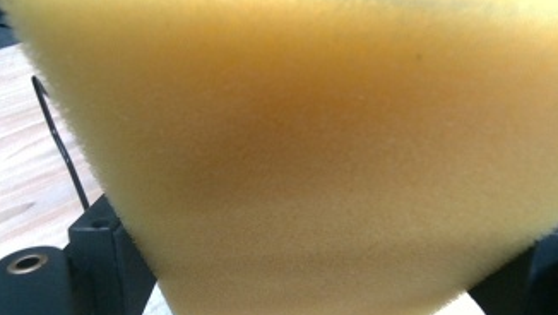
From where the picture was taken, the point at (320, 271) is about 2.9 in away.
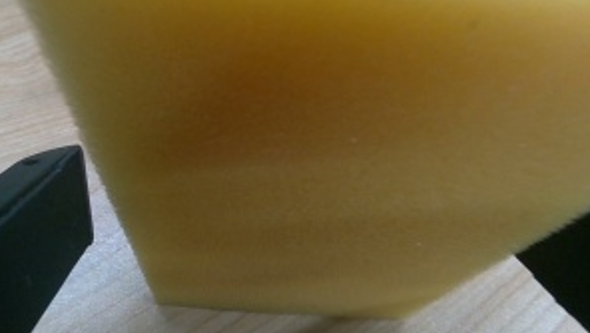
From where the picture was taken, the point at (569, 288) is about 3.2 in away.
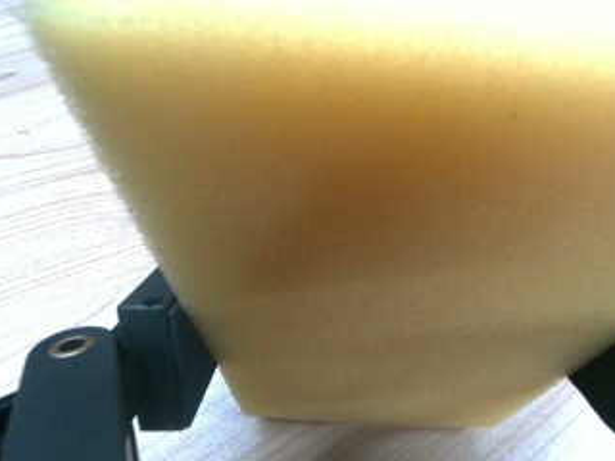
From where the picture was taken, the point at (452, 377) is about 3.0 in away.
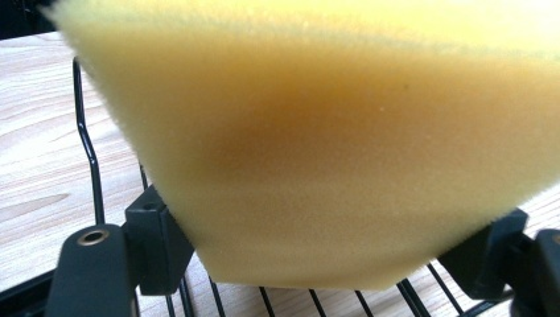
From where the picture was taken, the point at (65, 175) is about 7.0 in away.
